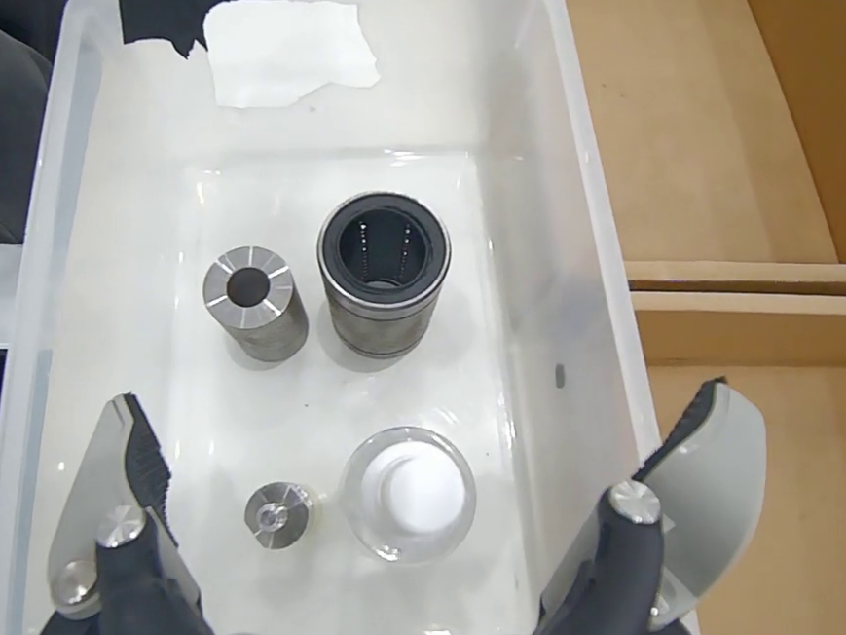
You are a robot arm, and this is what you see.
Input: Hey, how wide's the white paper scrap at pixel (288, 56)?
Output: 4.4 cm
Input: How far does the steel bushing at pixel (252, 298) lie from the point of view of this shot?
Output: 20.2 cm
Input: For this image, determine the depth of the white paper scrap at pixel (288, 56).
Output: 21.0 cm
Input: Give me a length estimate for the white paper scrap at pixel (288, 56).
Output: 7.2 cm
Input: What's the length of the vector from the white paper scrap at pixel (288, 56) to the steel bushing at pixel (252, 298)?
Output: 11.4 cm
